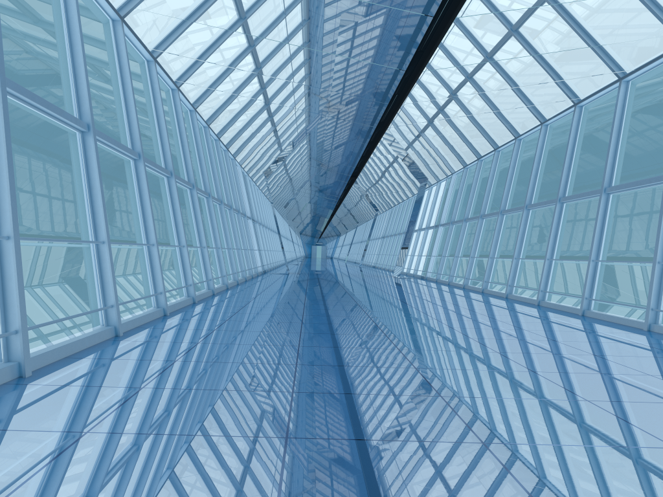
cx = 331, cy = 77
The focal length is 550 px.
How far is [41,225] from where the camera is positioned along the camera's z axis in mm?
28837

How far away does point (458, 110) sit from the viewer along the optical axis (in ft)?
37.8

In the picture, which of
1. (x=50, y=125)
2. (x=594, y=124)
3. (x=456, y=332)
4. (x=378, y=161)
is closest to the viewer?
(x=456, y=332)

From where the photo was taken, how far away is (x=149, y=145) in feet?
86.5

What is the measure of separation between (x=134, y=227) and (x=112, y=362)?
20081 mm

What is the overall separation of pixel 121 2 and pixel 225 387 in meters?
6.10

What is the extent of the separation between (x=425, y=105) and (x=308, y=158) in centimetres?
834

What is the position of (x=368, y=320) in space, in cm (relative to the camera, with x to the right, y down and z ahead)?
(54, 350, 789)

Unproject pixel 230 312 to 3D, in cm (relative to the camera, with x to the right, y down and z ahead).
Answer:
(-154, 357, 835)

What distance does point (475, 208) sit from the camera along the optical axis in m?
34.1

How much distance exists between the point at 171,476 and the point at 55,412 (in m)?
1.22

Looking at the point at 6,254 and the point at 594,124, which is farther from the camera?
the point at 594,124

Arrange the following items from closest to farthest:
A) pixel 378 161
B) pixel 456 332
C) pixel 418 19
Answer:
pixel 418 19 → pixel 456 332 → pixel 378 161

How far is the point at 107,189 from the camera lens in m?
26.1

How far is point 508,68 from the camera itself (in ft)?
29.1

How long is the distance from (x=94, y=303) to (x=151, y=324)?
20443 mm

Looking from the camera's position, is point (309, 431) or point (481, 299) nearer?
point (309, 431)

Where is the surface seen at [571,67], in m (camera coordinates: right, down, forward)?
(4.17, -0.18, 9.53)

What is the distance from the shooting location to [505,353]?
18.2 ft

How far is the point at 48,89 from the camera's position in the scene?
114 feet

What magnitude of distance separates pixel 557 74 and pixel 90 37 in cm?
3305

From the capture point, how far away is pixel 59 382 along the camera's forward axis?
12.4ft

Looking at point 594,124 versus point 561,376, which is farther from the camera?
point 594,124
